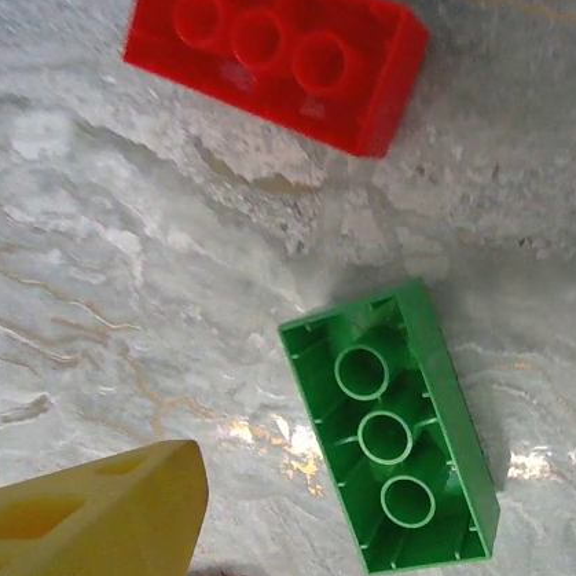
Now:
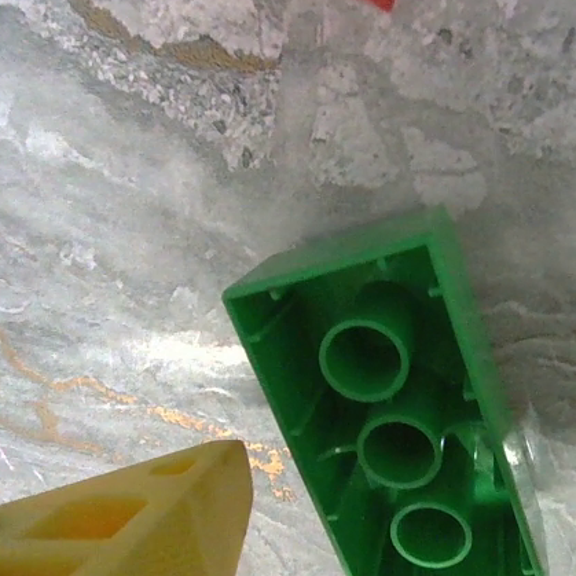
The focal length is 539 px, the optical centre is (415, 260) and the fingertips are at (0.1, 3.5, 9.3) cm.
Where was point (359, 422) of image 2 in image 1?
[360, 416]
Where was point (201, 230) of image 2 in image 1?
[269, 294]
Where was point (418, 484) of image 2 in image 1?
[398, 461]
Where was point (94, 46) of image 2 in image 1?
[213, 180]
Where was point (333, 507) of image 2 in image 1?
[342, 477]
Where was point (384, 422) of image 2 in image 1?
[375, 415]
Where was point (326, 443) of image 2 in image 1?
[341, 434]
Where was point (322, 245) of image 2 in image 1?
[343, 301]
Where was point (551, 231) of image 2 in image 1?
[494, 294]
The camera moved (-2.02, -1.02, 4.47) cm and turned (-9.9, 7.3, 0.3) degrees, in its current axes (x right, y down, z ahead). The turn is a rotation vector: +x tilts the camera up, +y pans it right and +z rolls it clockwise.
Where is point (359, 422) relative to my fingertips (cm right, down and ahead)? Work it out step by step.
Match in image 1: (360, 416)
Lens distortion: small
With the camera's turn undone = (360, 416) rotated by (9.9, -7.3, -0.3) degrees = (293, 321)
Parallax in y = 321 - 422 = -101 px
Pixels from centre = 321 - 260 = 61 px
Depth = (focal length * move down - pixels from centre * move ahead) / parallax = (539 * (-1.02) - 61 * 4.47) / (-101) = (-549.78 - 272.67) / (-101) = -822.45 / (-101) = 8.1 cm
Right of the camera = (x - centre x) * depth / focal length = (359 - 415) * 8.1 / 539 = -0.8 cm
Down from the camera = (y - centre y) * depth / focal length = (422 - 260) * 8.1 / 539 = 2.4 cm
From the fingertips = (right, down, depth) - fingertips = (-0.8, 2.4, 8.1) - (0.1, 3.5, 9.3) = (-0.9, -1.1, -1.2) cm
Between the fingers? maybe
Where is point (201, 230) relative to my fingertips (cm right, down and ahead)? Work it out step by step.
Match in image 1: (269, 294)
Lens distortion: small
With the camera's turn undone = (269, 294) rotated by (9.9, -7.3, -0.3) degrees = (191, 201)
Parallax in y = 201 - 230 = -29 px
Pixels from centre = 201 - 260 = -59 px
Depth = (focal length * move down - pixels from centre * move ahead) / parallax = (539 * (-1.02) - (-59) * 4.47) / (-29) = (-549.78 - (-263.73)) / (-29) = -286.05 / (-29) = 9.9 cm
Right of the camera = (x - centre x) * depth / focal length = (201 - 415) * 9.9 / 539 = -3.9 cm
Down from the camera = (y - centre y) * depth / focal length = (230 - 260) * 9.9 / 539 = -0.6 cm
From the fingertips = (right, down, depth) - fingertips = (-3.9, -0.6, 9.9) - (0.1, 3.5, 9.3) = (-4.0, -4.1, 0.6) cm
Between the fingers? no
